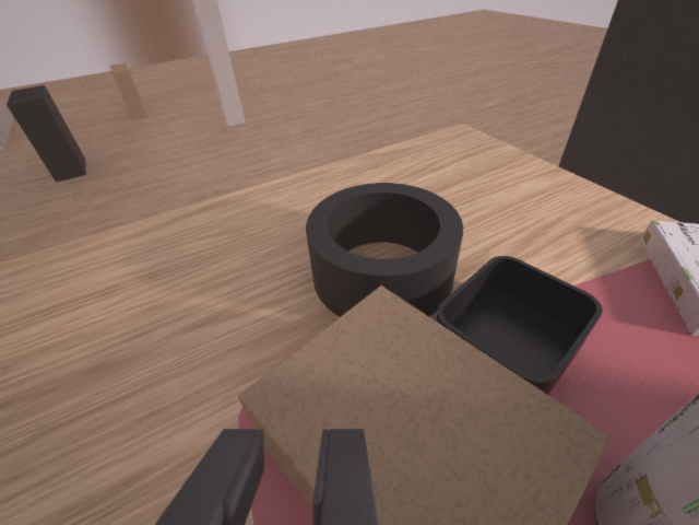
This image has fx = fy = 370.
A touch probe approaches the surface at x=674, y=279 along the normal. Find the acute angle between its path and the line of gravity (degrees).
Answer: About 90°
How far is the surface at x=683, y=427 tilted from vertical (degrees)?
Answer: About 0°
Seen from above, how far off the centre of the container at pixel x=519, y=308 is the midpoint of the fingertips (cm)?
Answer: About 14.8 cm
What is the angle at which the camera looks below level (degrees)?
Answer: About 42°
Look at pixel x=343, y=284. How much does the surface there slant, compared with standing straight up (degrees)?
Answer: About 0°
